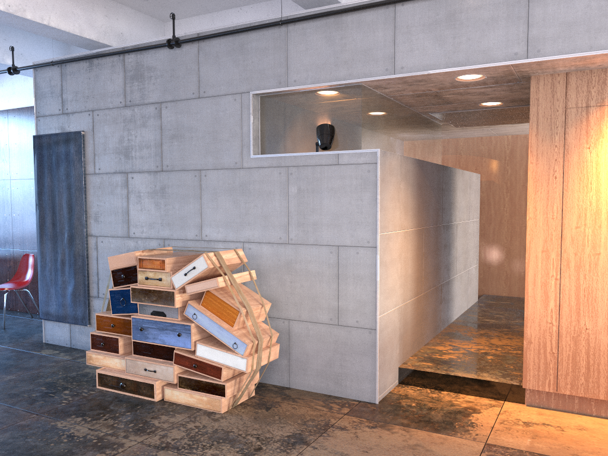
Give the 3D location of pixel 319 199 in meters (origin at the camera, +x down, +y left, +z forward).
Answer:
(-0.35, 0.06, 4.60)

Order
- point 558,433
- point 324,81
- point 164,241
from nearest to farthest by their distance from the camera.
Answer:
point 558,433, point 324,81, point 164,241

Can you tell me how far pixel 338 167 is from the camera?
450 centimetres

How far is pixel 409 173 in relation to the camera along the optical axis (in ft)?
16.6

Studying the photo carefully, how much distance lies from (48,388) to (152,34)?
13.8 feet

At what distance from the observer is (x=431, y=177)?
18.9 ft

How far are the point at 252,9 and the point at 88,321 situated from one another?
4.04 metres

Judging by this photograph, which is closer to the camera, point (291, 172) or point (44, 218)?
point (291, 172)

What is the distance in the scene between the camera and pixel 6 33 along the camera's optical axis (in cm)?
667

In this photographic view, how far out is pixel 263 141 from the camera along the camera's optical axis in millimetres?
4946

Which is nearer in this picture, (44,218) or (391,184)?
(391,184)

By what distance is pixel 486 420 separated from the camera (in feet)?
13.5

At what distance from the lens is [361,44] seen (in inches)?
170

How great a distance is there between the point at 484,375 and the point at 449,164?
197 inches

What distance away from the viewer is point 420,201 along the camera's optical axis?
5.40 m

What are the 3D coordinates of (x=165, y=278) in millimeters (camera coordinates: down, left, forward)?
(328, 1366, 4460)

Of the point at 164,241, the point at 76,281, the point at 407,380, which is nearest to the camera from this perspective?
the point at 407,380

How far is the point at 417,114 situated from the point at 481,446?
357 centimetres

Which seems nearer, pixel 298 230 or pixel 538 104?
pixel 538 104

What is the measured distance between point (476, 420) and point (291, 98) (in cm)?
316

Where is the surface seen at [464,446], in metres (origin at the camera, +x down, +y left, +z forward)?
(1.45, -0.97, 3.68)

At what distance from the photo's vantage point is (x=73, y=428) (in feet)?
13.1

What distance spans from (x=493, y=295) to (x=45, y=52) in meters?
7.63
